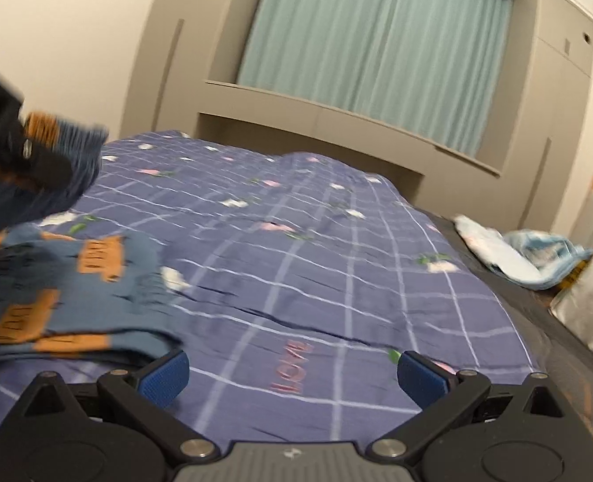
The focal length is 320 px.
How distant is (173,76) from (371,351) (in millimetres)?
2000

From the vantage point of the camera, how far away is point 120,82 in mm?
1660

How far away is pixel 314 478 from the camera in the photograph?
0.044 metres

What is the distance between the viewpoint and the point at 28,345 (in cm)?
13.3

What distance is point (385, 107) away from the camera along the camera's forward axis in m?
2.060

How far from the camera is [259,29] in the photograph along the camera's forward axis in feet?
6.493

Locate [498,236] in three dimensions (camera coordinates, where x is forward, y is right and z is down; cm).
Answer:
(106.2, 75.8, -3.5)

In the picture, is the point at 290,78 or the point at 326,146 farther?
the point at 290,78

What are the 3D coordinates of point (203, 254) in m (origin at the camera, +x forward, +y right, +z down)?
(0.311, -0.091, 0.012)

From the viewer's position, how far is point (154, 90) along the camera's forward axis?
1.737 metres

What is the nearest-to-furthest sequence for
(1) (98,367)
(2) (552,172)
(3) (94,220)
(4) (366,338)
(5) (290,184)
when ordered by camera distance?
(1) (98,367) → (4) (366,338) → (3) (94,220) → (5) (290,184) → (2) (552,172)

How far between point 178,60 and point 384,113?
1378mm

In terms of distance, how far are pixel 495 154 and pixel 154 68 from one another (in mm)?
2208

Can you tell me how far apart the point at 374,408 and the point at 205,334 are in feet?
0.383

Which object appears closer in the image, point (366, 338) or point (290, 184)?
point (366, 338)

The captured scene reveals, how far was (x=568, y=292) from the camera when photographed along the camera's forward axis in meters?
0.545

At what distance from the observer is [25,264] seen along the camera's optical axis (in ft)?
0.669

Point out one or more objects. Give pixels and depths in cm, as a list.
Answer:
- pants (52, 286): 19.0 cm
